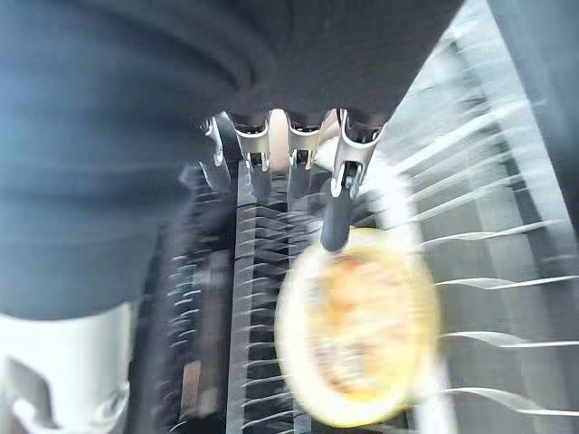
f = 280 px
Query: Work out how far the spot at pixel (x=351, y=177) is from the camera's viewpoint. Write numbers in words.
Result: One hundred twenty-seven millimetres
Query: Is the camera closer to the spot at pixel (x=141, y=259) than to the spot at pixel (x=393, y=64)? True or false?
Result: False
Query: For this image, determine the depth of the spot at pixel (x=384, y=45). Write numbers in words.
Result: Sixty-two millimetres
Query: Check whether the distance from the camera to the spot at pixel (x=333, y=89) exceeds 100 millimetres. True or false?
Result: False
